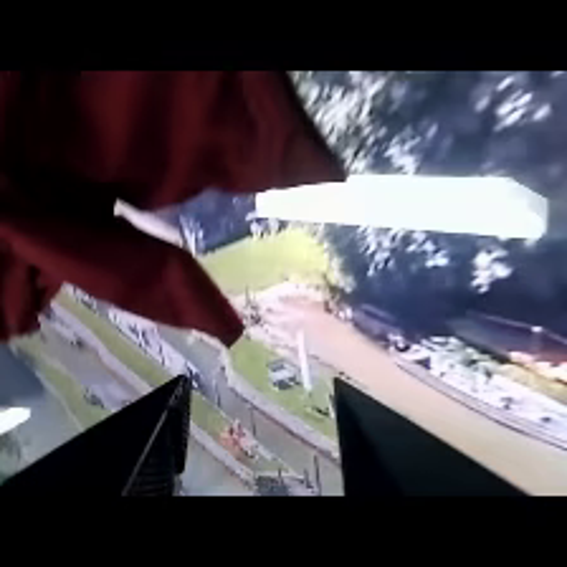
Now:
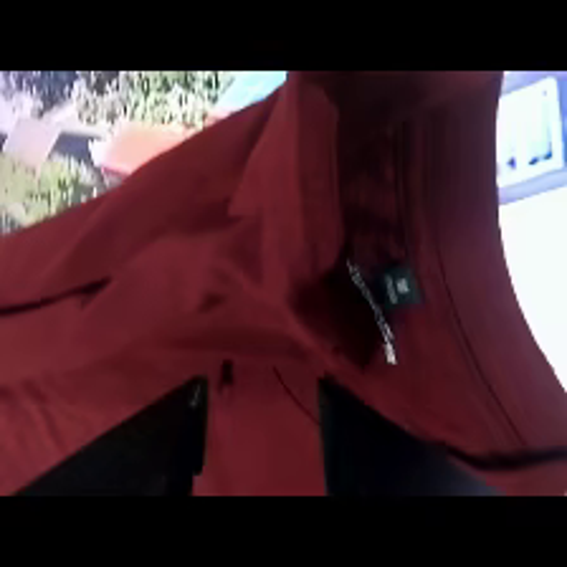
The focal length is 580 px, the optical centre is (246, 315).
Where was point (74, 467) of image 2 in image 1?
on the gripper
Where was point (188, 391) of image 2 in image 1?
on the gripper
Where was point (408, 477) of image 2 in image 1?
on the gripper
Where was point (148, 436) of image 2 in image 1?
on the gripper
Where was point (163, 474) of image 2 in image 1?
on the gripper
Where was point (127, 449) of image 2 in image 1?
on the gripper
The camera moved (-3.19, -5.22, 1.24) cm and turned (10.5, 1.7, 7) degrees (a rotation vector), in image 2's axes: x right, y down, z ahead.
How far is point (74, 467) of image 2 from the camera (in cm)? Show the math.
Same point in image 1: it moves with the camera, so can't triangulate
Depth ≈ 10.9 cm
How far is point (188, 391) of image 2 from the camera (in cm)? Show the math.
Same point in image 1: it moves with the camera, so can't triangulate
Depth ≈ 15.0 cm
